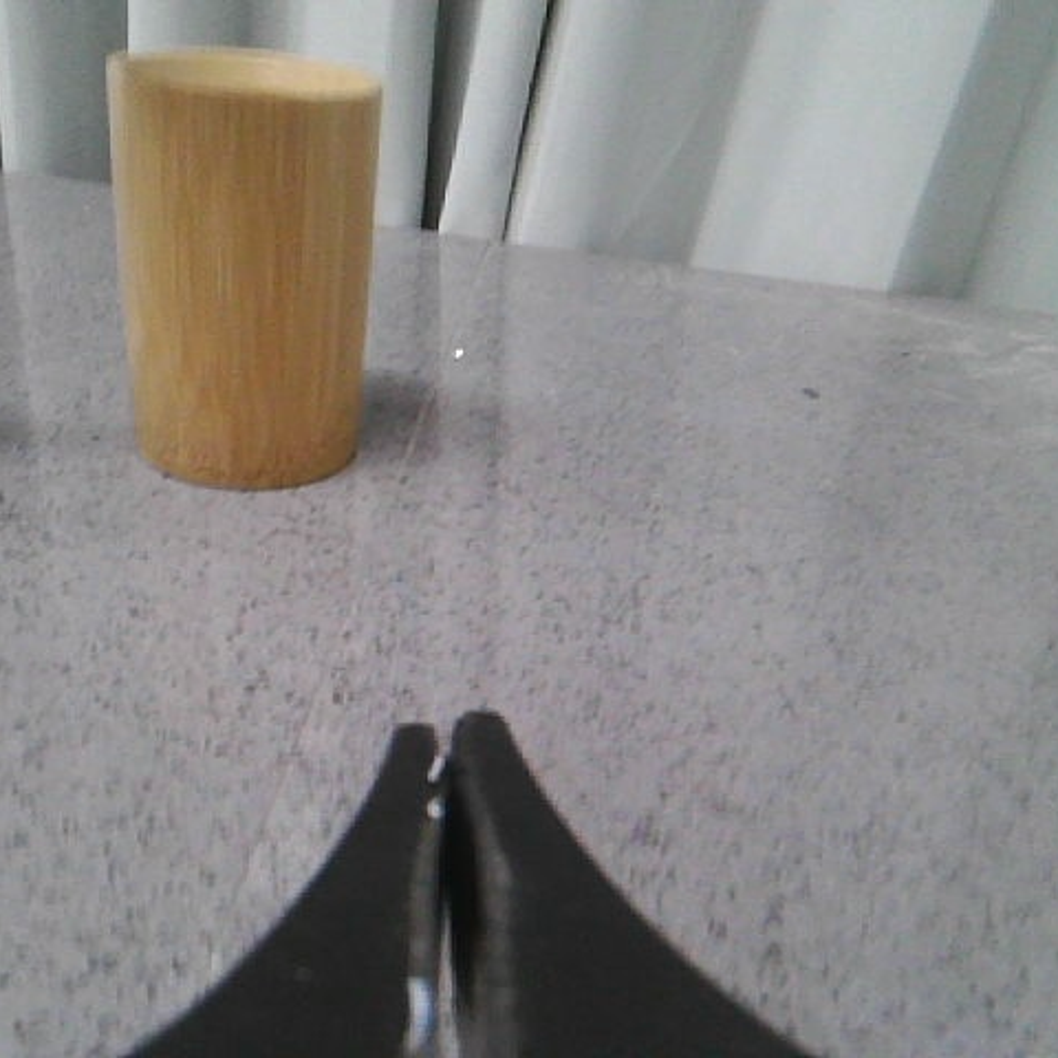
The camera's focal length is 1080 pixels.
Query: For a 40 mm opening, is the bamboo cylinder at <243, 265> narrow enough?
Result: No
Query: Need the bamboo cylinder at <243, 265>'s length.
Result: About 146 mm
